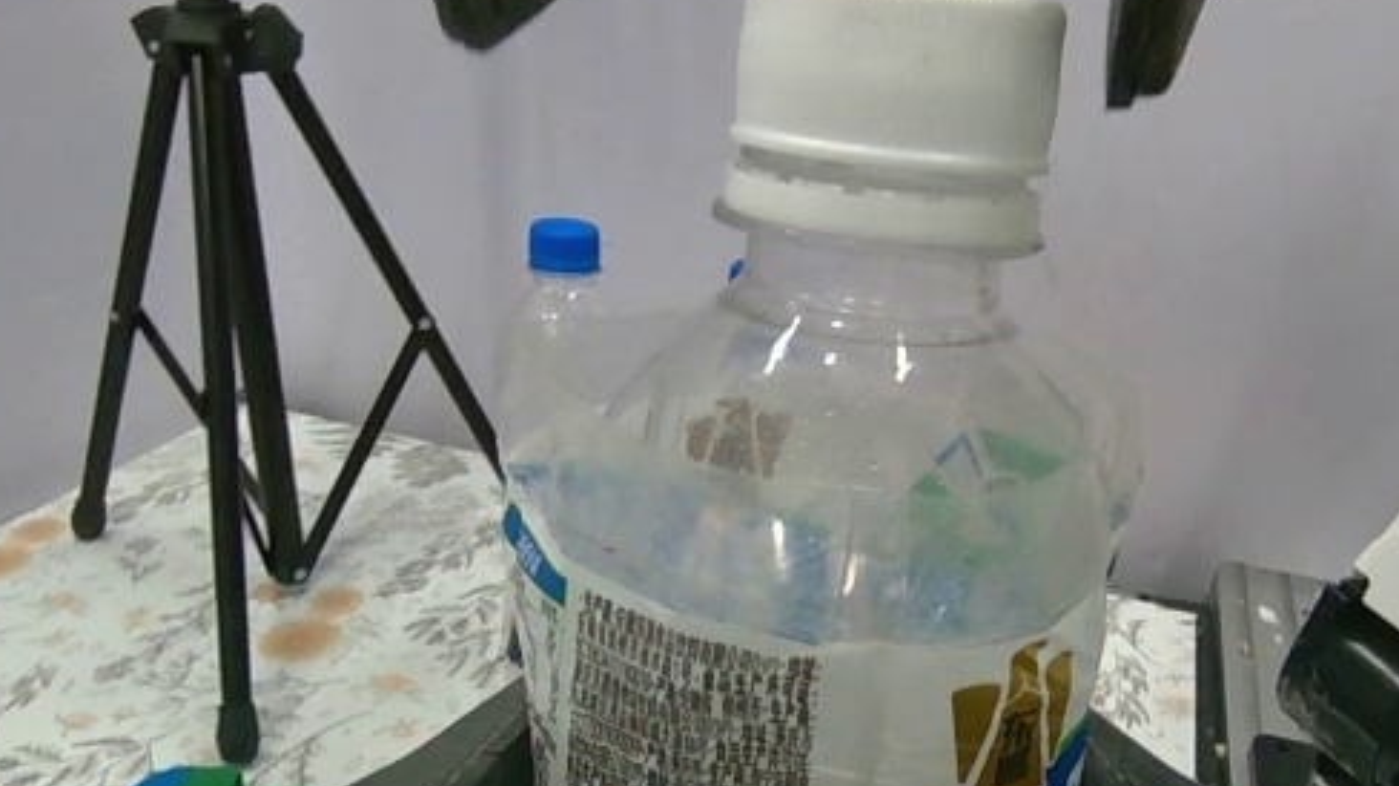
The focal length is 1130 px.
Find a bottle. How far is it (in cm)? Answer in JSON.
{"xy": [815, 552], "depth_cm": 9.3}
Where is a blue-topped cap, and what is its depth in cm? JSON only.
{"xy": [560, 245], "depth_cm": 47.2}
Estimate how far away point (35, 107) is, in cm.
65.8
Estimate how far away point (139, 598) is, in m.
0.62
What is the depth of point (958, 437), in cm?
9.8
